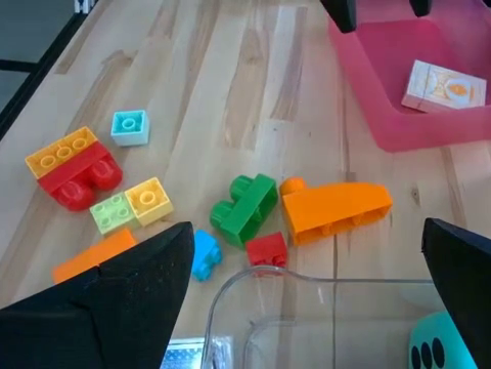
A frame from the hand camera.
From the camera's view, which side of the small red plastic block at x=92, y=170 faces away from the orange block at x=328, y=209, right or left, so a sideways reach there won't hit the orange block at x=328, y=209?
left
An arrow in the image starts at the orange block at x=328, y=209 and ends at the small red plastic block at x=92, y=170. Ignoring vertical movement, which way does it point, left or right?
left
